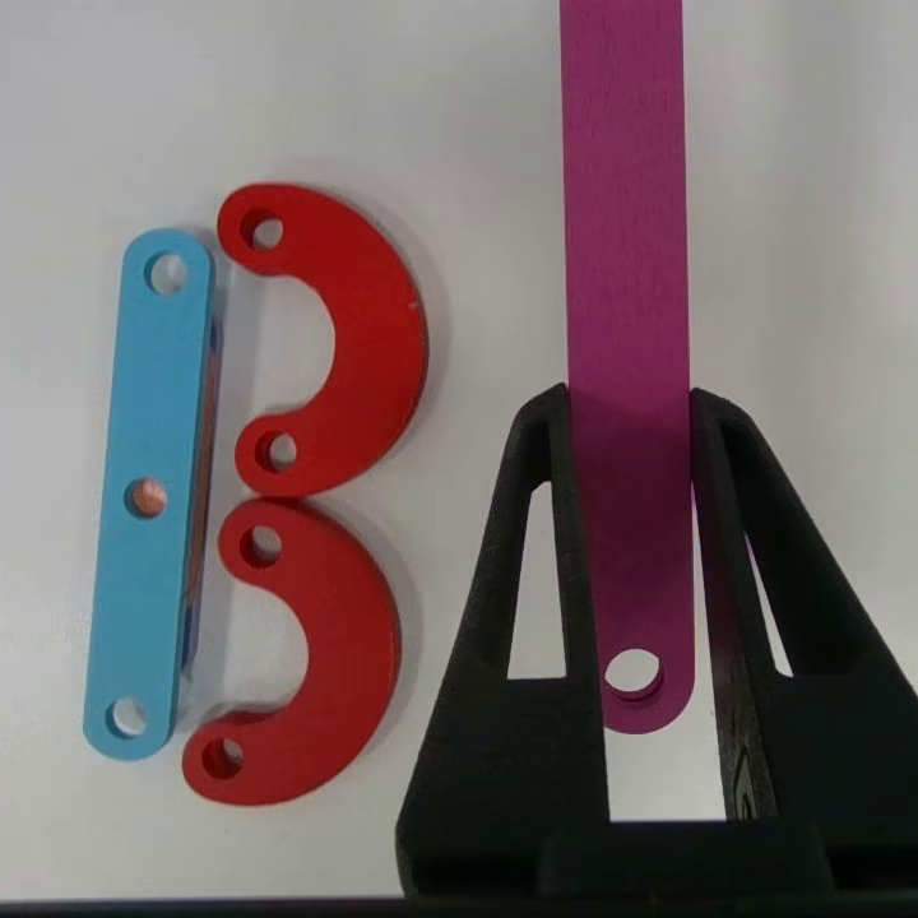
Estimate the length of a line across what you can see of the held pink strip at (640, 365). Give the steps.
True span ~ 1.8 cm
Endpoints: (568, 367), (689, 365)
Span in pixels = sqrt((689 - 568)**2 + (367 - 365)**2) = 121 px
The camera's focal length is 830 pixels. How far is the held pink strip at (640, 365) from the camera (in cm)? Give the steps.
Distance = focal length * true span / span in pixels = 830 * 1.8 / 121 = 12.3 cm
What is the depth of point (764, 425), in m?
0.196
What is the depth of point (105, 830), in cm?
19.9
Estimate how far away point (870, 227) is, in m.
0.196
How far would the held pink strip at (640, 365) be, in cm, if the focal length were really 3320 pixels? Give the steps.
Distance = focal length * true span / span in pixels = 3320 * 1.8 / 121 = 49.4 cm
